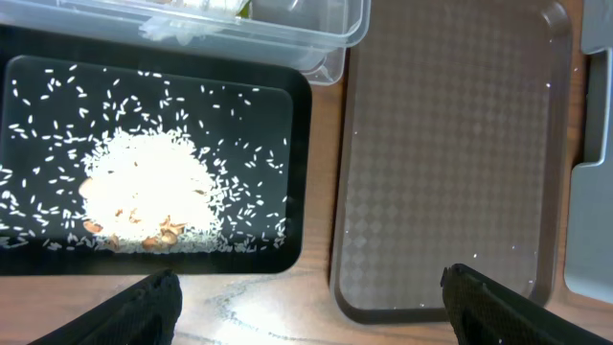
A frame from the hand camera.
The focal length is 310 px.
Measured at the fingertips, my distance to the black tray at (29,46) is 0.311 meters.
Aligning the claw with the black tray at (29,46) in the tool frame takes 0.230 meters to the left and 0.054 meters up.
